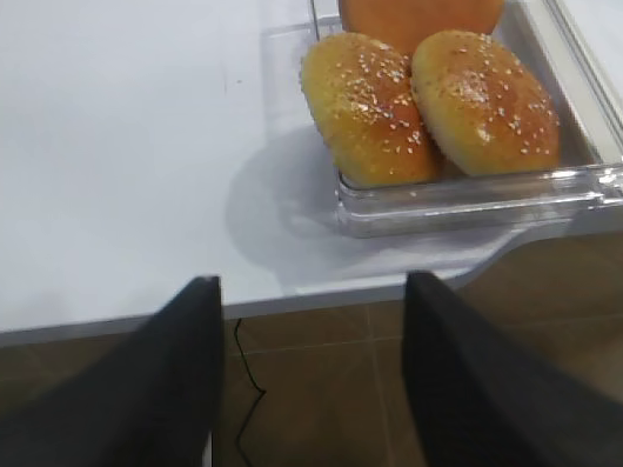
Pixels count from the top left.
How far does the camera sit from the point at (453,5)? Answer: It's roughly 12.6 in from the lens.
Estimate how far from the lens the point at (443,192) is. Answer: It's about 10.4 in away.
How long would a straight line from the point at (506,118) to the point at (238,389) be? Answer: Looks like 35.6 in.
The point at (594,71) is how far from the camera? Answer: Looks like 14.3 in.
Need depth of the point at (506,118) from the camera. Answer: It's 10.2 in away.
How far away does the point at (215,64) sit from the point where this was shot? Answer: 15.1 in.
Distance from the point at (453,5) to the point at (215,64)? Answer: About 6.2 in.
Does the point at (354,320) lie beyond 90 in of the camera? Answer yes or no. Answer: No.
